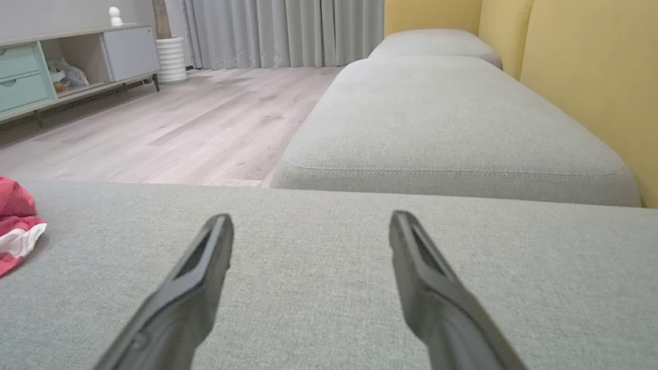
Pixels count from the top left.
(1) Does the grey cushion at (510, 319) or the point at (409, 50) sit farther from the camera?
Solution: the point at (409, 50)
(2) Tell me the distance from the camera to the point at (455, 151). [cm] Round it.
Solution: 61 cm
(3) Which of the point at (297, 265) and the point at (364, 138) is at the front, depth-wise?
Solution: the point at (297, 265)
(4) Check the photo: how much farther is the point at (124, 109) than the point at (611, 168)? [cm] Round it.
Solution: 189 cm
